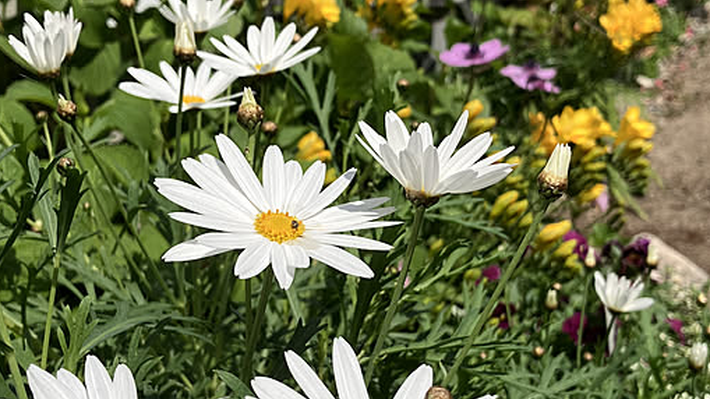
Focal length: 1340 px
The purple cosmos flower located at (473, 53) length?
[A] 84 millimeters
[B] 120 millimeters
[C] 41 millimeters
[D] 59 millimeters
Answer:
[D] 59 millimeters
